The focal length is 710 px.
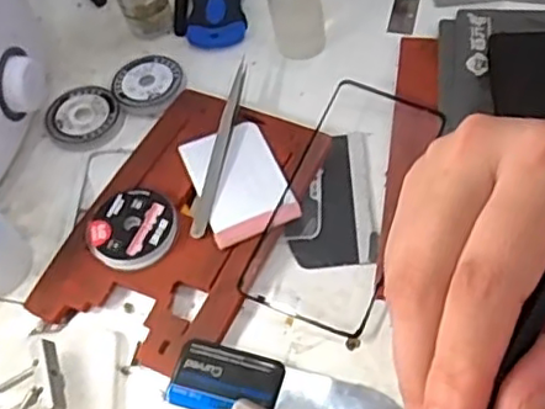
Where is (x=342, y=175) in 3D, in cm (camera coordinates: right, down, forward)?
(4.4, -1.8, 44.1)

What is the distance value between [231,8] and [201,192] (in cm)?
15.9

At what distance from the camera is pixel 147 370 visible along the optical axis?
395 mm

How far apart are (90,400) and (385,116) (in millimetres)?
239

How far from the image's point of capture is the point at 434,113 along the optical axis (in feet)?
1.454

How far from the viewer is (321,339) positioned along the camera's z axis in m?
0.388

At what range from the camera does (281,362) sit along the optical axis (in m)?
0.384

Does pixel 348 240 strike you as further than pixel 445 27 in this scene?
No

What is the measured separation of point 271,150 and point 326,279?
90 mm

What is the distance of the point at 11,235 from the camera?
435 mm

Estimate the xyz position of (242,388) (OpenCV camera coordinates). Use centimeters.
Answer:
(-1.4, 9.5, 37.6)

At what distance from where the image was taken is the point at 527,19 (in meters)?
0.479

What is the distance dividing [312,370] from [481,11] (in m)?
0.281

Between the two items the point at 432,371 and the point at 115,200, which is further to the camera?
the point at 115,200

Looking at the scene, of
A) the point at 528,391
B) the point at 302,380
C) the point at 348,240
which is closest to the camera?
the point at 528,391

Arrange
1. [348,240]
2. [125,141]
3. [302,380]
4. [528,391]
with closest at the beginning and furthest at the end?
[528,391], [302,380], [348,240], [125,141]

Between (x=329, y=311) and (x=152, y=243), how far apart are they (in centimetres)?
10.6

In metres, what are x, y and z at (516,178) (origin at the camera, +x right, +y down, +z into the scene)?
(0.067, -0.007, 0.190)

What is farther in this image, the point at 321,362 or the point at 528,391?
the point at 321,362

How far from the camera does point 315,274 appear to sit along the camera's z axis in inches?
16.07

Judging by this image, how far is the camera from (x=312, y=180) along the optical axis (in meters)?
0.437

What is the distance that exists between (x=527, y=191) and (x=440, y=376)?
2.15 inches

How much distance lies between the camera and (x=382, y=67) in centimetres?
48.0
